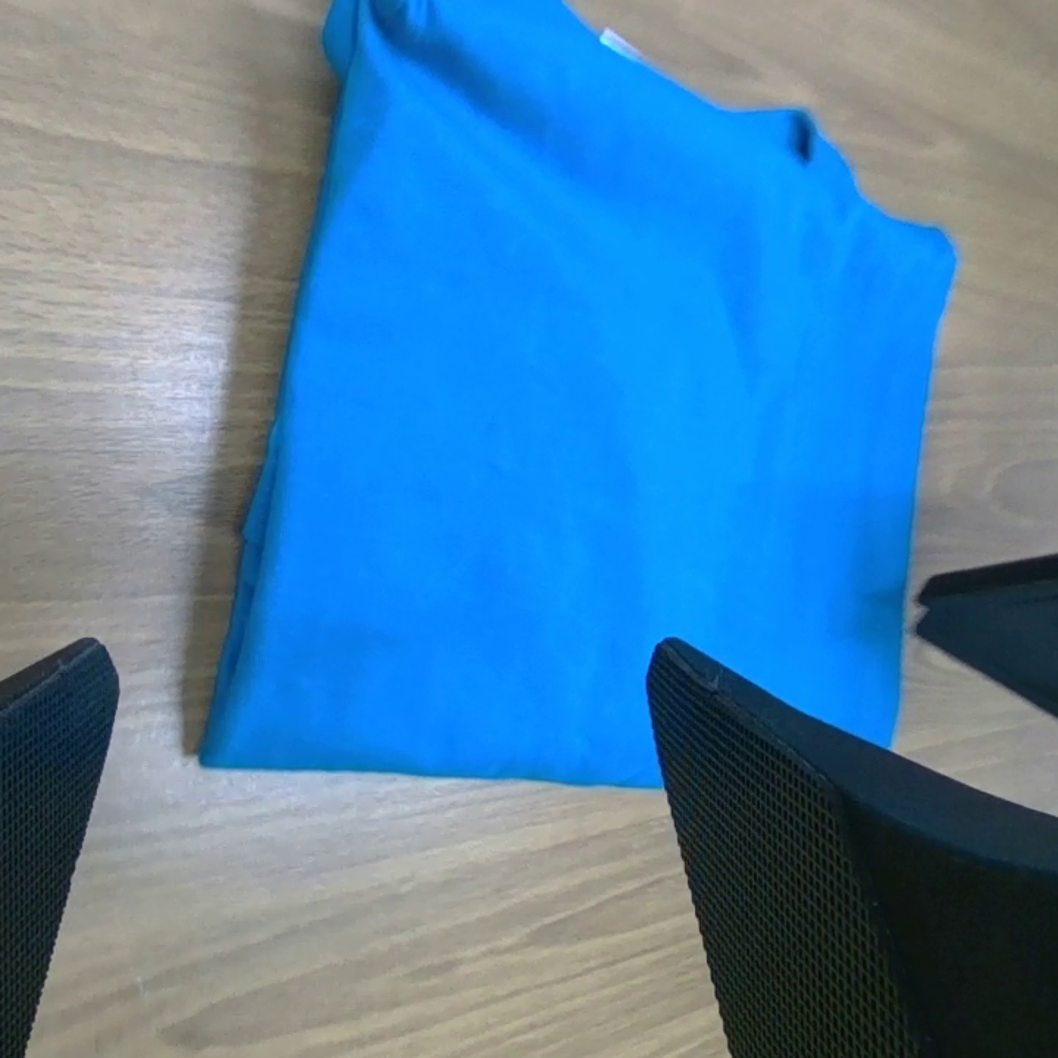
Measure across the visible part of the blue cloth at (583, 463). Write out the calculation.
Real size ≈ 19.5 cm
Edge pixels: (543, 778), (635, 63)
Size in the image = √((635 - 543)² + (778 - 63)²) = 721 px
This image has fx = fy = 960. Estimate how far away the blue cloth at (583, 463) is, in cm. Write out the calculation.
Distance = focal length · real size / size in the image = 960 · 19.5 / 721 = 26.0 cm
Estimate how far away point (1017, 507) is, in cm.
43.8
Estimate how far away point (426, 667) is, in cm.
25.0
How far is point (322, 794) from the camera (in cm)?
25.7
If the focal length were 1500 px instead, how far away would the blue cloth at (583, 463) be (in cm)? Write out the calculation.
Distance = focal length · real size / size in the image = 1500 · 19.5 / 721 = 40.6 cm
